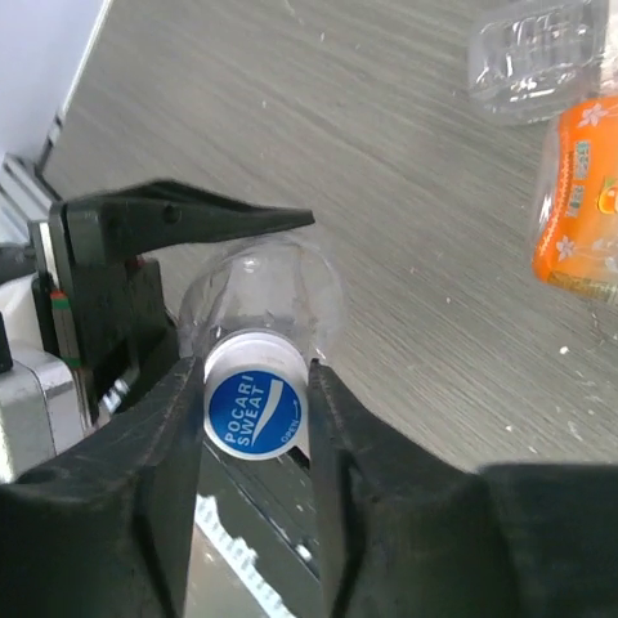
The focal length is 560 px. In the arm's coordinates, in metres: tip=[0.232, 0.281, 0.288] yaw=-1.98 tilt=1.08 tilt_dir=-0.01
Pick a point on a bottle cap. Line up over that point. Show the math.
Bottle cap: pixel (254, 367)
Where the gripper would land: (255, 373)
Error right in the picture: about 0.004 m
Error up in the picture: about 0.002 m
Picture right, in the arm's axes = (cos(yaw), sin(yaw)) = (cos(-1.98), sin(-1.98)) = (-0.398, -0.917)
Picture up, in the arm's axes = (-sin(yaw), cos(yaw)) = (0.917, -0.398)
Move = error right * picture right + error up * picture up = 0.004 * (-0.398, -0.917) + 0.002 * (0.917, -0.398) = (0.000, -0.004) m
Goal = tip + move = (0.232, 0.281) + (0.000, -0.004) = (0.232, 0.277) m
Distance to move = sqrt(0.000^2 + (-0.004)^2) = 0.004 m
Lined up before the move (within 0.02 m)? 0.004 < 0.02, so yes
